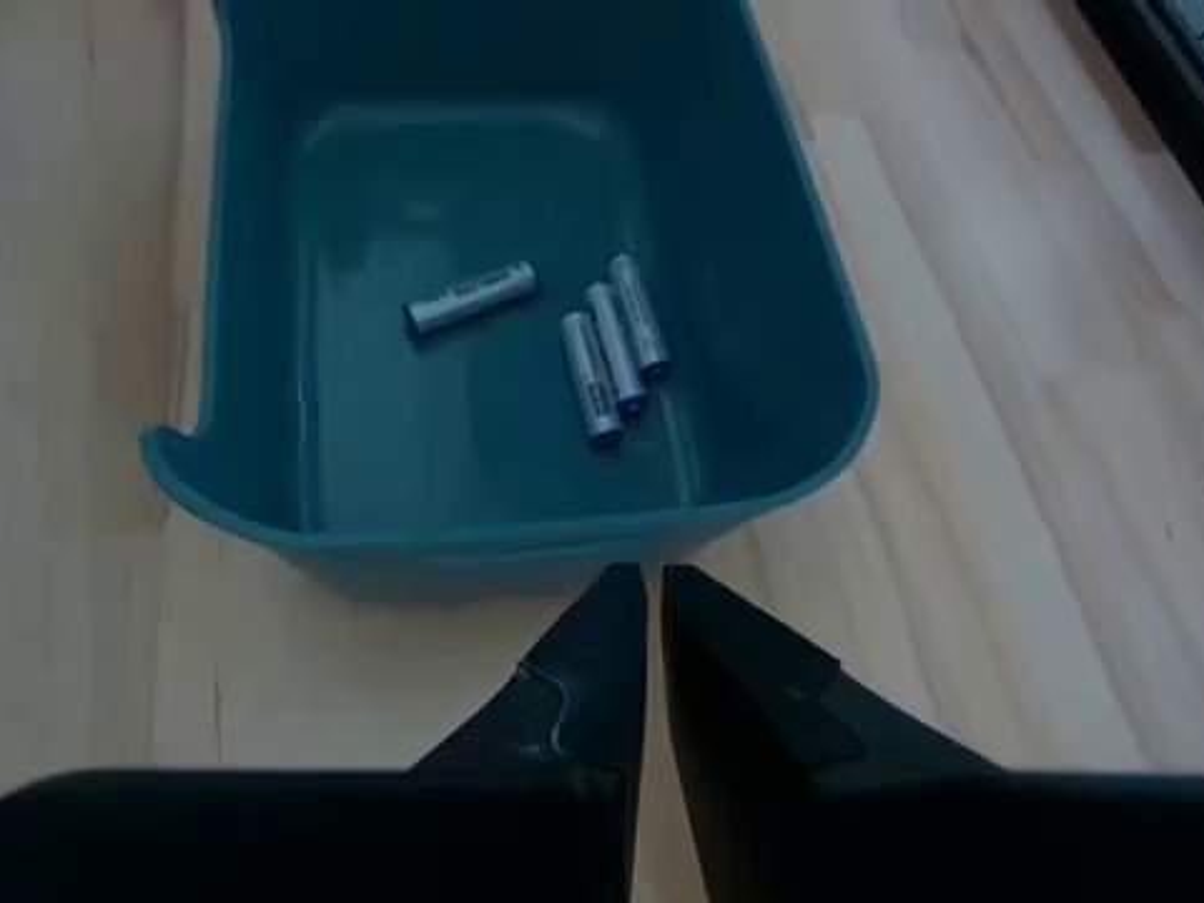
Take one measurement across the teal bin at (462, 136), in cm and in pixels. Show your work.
True size ≈ 14.5 cm
Edge pixels: (209, 297), (849, 297)
Size in pixels = 849 - 209 = 640 px
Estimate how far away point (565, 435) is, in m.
0.24
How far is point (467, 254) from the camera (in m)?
0.26
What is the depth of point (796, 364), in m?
0.19
